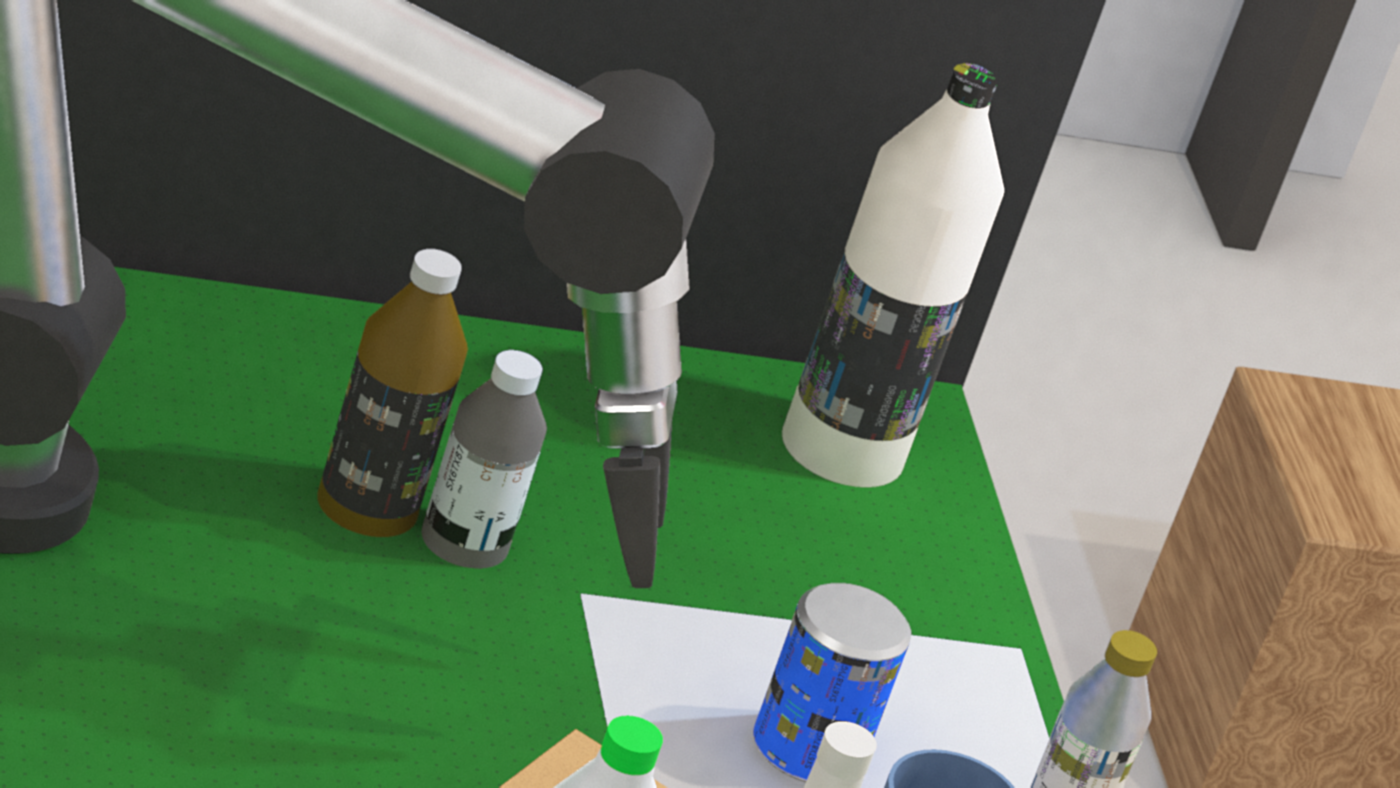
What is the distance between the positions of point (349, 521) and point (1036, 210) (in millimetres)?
2495

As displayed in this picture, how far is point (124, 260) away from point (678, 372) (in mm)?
559

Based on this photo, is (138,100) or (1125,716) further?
(138,100)

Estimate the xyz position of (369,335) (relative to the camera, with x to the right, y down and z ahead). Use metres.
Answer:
(-0.210, -0.037, 3.107)

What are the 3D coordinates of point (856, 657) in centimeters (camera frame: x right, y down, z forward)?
(9.7, 16.3, 302.1)

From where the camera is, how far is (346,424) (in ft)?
10.302

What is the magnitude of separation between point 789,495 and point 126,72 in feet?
1.746

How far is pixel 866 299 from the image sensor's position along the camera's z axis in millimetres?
3291

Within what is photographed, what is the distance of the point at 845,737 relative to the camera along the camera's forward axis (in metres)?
2.741

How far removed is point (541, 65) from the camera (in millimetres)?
3323

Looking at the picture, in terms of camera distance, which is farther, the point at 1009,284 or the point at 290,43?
the point at 1009,284

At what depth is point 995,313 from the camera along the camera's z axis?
17.588ft

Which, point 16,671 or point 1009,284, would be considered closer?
point 16,671

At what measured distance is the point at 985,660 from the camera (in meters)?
3.242

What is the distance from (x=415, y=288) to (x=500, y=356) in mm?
73

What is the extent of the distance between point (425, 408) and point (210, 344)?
241mm

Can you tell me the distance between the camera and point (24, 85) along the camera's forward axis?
114.22 inches

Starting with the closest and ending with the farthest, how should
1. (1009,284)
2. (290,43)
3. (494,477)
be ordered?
(290,43)
(494,477)
(1009,284)

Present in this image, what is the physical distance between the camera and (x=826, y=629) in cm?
303.0

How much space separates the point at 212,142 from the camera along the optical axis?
10.892ft

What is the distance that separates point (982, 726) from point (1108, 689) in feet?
0.576

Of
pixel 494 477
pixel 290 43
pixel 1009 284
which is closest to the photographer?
pixel 290 43

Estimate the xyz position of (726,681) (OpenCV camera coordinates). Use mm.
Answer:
(17, 185, 3145)
